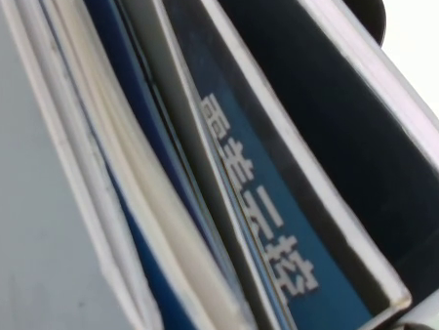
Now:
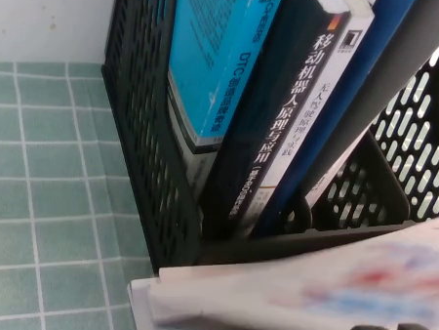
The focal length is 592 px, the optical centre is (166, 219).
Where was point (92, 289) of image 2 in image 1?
out of view
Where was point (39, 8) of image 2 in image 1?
out of view
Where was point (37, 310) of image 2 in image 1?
out of view
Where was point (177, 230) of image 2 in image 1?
out of view
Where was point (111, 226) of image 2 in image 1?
out of view
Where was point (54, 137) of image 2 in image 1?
out of view
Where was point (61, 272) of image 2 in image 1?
out of view
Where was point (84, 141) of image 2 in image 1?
out of view
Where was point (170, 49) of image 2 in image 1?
out of view
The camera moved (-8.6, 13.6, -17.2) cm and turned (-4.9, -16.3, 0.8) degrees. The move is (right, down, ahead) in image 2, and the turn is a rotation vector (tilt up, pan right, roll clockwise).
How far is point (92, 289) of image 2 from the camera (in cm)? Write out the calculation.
In image 1: out of view, so can't triangulate
Estimated depth ~ 46.5 cm
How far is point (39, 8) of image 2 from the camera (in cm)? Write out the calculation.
In image 1: out of view, so can't triangulate
Estimated depth ~ 54.5 cm
